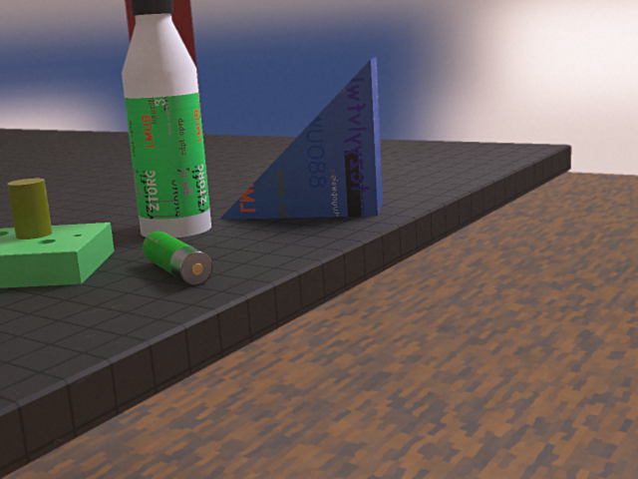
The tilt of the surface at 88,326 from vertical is 90 degrees.
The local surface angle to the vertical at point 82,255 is 0 degrees.
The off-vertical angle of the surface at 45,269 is 0 degrees.
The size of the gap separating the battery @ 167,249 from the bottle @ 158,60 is 5.9 cm.
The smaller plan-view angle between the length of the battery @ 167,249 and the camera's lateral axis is 60 degrees.
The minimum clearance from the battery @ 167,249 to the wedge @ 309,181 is 11.4 cm.
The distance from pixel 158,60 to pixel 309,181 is 14.8 cm.
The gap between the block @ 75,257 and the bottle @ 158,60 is 3.9 cm.
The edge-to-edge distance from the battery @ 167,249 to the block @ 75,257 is 3.1 cm.
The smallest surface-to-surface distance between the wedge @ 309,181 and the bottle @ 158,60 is 1.3 cm.
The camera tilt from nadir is 75 degrees.
